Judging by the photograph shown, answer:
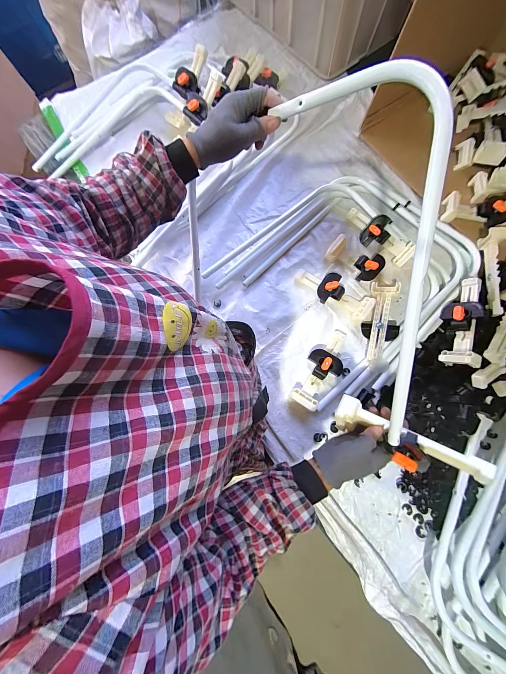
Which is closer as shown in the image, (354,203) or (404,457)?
(404,457)

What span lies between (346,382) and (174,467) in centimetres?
50.1

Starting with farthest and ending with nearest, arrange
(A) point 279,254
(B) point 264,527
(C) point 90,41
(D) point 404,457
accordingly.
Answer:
(C) point 90,41 > (A) point 279,254 > (D) point 404,457 > (B) point 264,527

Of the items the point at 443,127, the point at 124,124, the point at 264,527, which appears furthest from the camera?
the point at 124,124

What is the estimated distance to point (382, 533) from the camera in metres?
0.533

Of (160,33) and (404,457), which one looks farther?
(160,33)

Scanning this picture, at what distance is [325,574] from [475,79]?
187.9 cm

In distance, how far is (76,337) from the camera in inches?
4.35

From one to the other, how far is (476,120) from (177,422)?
1107 millimetres

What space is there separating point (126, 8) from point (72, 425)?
5.385 ft

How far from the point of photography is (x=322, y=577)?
1.163 meters

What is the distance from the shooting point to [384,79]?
0.910ft

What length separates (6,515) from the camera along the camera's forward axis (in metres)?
0.100

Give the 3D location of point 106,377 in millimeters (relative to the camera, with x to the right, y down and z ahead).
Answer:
(-81, 22, 142)

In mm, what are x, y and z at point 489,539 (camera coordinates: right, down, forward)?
(468, 402, 507)

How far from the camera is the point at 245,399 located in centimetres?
25.0

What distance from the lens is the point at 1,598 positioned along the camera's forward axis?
9.2 cm

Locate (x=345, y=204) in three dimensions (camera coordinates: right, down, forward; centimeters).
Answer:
(25.8, -37.0, 71.4)

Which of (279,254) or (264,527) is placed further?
(279,254)

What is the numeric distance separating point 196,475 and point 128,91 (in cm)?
106.7

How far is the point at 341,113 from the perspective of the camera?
0.778 m

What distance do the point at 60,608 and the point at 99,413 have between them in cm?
8.3

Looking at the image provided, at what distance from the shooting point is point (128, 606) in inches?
5.21
